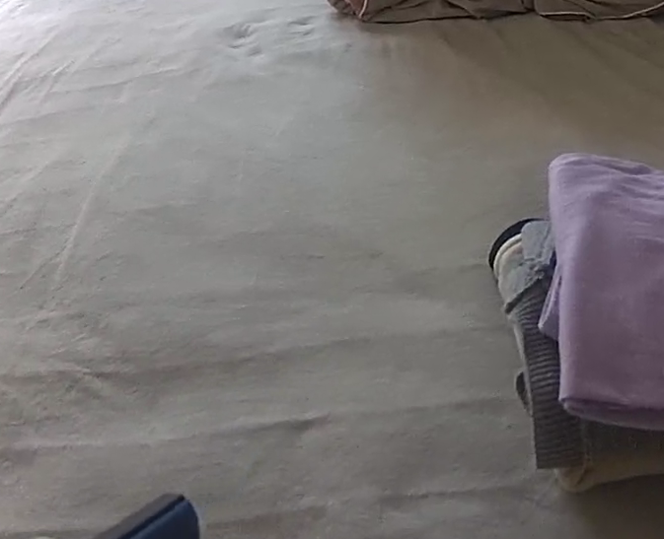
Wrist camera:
Q1. What's farther from the viewpoint: the point at (495, 449) or the point at (241, 80)?
A1. the point at (241, 80)

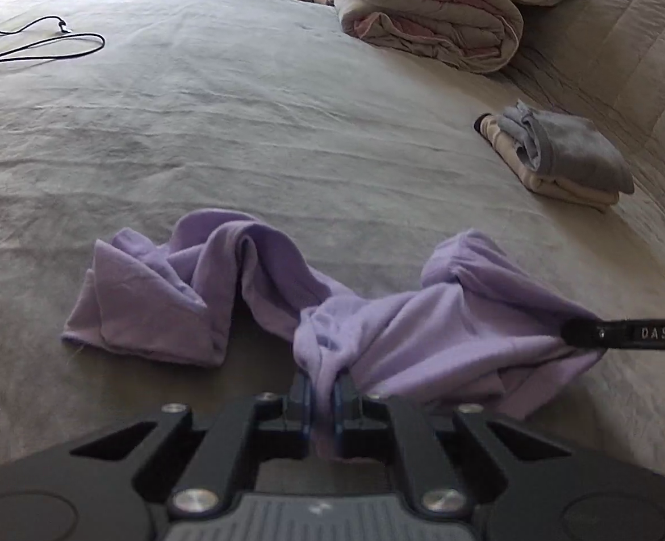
Q2. What's farther from the viewpoint: the point at (339, 36) or the point at (125, 434)?
A2. the point at (339, 36)

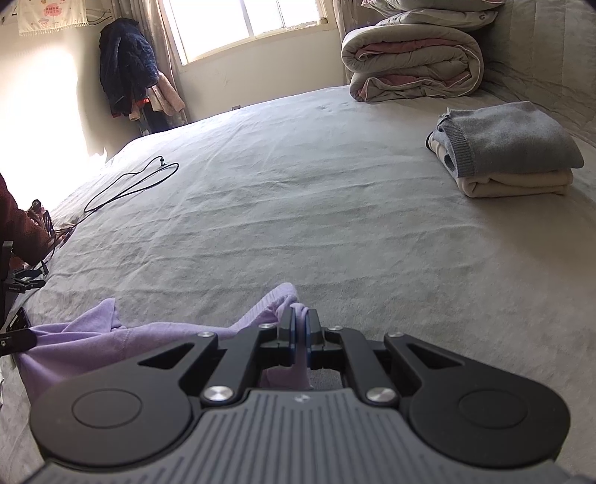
Q3. What's farther from the viewpoint: the point at (338, 150) or the point at (200, 66)?
A3. the point at (200, 66)

